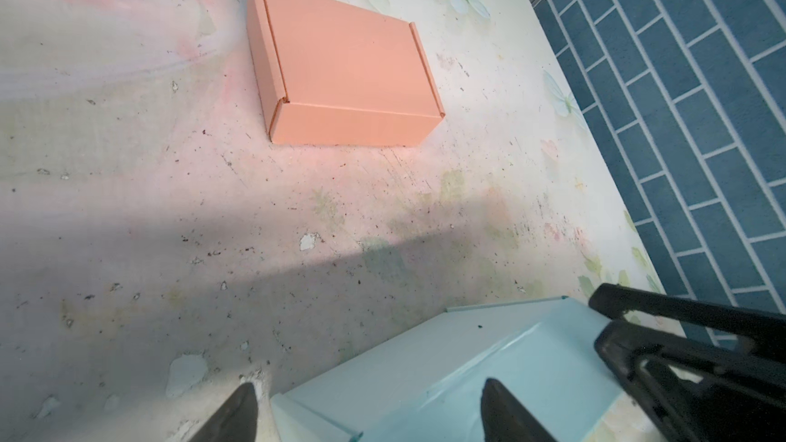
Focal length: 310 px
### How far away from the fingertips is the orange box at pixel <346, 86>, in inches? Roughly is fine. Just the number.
8

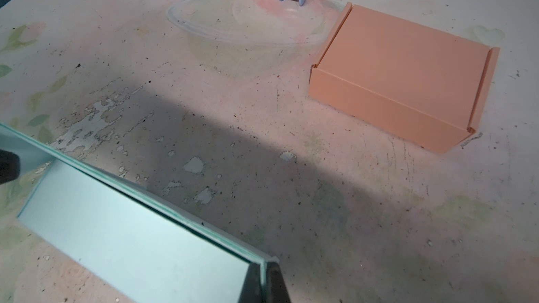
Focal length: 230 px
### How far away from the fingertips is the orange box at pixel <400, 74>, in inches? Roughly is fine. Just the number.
9

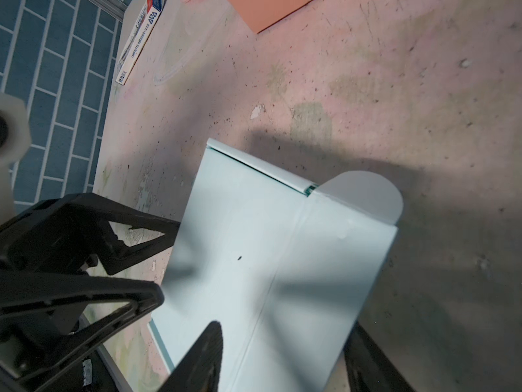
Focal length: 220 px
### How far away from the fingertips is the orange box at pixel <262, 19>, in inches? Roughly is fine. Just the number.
9

